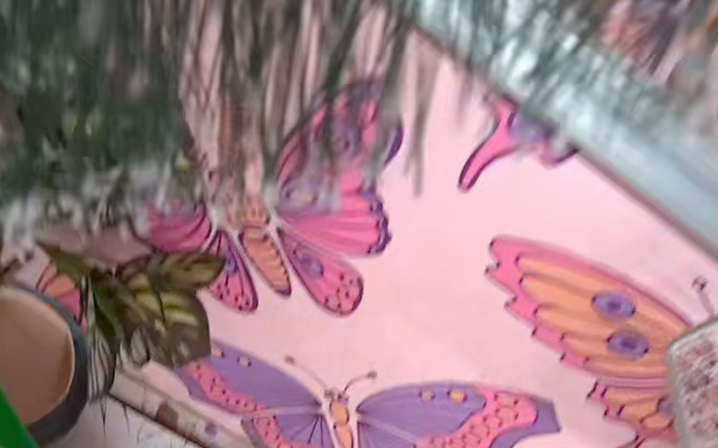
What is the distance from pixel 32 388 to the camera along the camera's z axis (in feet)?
1.402

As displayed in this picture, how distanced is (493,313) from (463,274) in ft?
0.123

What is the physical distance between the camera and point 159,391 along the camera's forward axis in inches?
19.95

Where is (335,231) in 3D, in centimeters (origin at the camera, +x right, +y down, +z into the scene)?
(-1.8, 0.5, 39.4)

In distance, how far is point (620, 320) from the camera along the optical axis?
40.4 centimetres

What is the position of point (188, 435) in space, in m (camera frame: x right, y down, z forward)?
(-0.148, 0.170, 0.498)

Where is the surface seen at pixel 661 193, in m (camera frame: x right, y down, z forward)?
(0.136, -0.012, 0.309)

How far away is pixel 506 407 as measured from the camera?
0.474m

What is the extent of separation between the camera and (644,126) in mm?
292

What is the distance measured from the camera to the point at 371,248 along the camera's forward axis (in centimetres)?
39.8

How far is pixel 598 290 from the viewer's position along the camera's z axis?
15.44 inches

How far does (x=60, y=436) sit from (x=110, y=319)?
0.595ft

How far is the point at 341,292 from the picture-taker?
0.427 metres

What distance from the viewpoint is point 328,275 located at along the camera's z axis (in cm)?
41.9

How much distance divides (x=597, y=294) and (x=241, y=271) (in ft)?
0.752
